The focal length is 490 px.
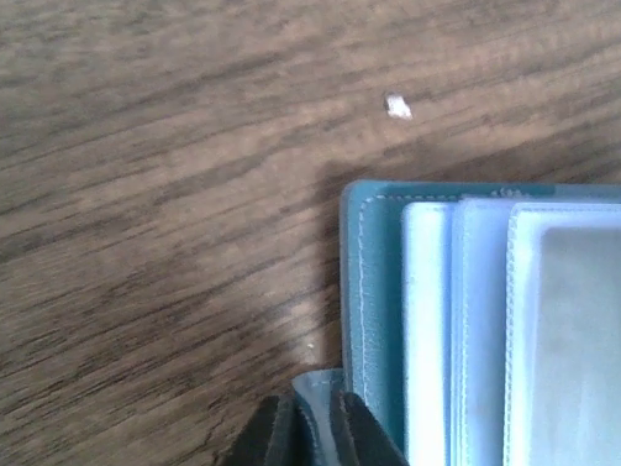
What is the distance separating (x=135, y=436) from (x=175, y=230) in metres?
0.041

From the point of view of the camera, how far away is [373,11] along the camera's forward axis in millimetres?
111

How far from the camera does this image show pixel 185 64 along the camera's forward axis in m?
0.097

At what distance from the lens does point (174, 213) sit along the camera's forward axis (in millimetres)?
96

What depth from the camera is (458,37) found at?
0.118 meters

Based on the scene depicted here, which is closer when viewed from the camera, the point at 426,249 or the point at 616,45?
the point at 426,249

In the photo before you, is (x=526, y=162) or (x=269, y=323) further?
(x=526, y=162)

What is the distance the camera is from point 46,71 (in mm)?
88

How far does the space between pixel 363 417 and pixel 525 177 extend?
0.080 m

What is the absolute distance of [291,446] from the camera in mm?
78

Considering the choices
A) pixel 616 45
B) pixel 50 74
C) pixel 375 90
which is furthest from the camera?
pixel 616 45

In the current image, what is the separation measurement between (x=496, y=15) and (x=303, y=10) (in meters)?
0.052

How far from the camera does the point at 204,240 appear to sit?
0.097m

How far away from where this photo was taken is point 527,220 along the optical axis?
94mm

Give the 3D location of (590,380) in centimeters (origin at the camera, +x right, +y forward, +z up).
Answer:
(5.9, 10.0, -3.1)

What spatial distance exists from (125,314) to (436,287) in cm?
6.1

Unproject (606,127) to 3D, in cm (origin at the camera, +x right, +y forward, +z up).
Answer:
(8.3, 13.5, 2.9)

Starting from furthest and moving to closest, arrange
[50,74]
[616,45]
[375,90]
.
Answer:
1. [616,45]
2. [375,90]
3. [50,74]

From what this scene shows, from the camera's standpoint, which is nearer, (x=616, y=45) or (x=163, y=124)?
(x=163, y=124)

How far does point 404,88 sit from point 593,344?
6.9 cm

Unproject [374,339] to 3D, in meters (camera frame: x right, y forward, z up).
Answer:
(0.013, 0.100, -0.022)

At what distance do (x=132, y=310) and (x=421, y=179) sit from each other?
0.070 metres

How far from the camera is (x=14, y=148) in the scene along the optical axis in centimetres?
8.6
